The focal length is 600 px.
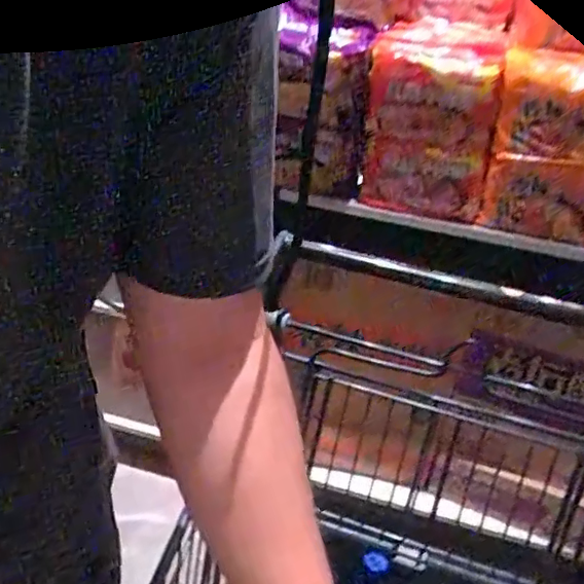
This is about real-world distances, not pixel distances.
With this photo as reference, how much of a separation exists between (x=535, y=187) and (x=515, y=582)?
62.9cm

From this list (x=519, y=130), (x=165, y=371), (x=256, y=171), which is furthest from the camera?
(x=519, y=130)

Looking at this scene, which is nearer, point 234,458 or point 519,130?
point 234,458

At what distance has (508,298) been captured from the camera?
720 millimetres

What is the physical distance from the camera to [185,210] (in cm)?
39.2

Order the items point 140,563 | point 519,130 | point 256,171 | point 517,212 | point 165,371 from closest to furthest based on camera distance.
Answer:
1. point 256,171
2. point 165,371
3. point 140,563
4. point 519,130
5. point 517,212

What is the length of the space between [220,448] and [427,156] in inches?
29.44

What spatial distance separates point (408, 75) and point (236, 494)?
78.2 cm

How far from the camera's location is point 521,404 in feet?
2.277

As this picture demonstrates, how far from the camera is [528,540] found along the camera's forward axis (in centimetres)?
76.0

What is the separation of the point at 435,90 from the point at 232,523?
77.1cm

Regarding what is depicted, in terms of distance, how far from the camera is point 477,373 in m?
0.771

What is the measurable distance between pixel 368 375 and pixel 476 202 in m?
0.492

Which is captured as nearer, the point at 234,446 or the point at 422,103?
the point at 234,446

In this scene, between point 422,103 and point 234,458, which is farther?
point 422,103

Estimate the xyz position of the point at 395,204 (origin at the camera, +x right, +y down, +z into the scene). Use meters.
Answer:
(0.183, -0.155, 1.058)

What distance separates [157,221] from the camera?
15.94 inches

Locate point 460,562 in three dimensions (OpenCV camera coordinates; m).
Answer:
(0.190, 0.305, 0.675)

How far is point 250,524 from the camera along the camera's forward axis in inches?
14.77

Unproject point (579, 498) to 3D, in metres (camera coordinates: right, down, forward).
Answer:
(0.319, 0.229, 0.665)

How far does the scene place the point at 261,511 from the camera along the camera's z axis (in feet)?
1.223

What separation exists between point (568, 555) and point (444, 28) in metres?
1.046

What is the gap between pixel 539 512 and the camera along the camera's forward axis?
2.414 ft
